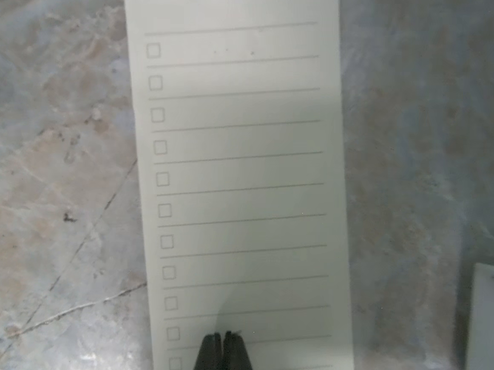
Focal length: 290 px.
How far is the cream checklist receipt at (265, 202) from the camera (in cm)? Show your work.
True size ≈ 6.9 cm
Edges: (141, 212), (345, 196)
Size in pixels = √((345 − 141)² + (212 − 196)²) = 205 px
Distance from the camera = focal length × true size ÷ size in pixels = 290 × 6.9 ÷ 205 = 9.8 cm
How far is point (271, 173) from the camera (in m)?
0.096
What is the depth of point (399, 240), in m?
0.099
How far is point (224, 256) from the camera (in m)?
0.096
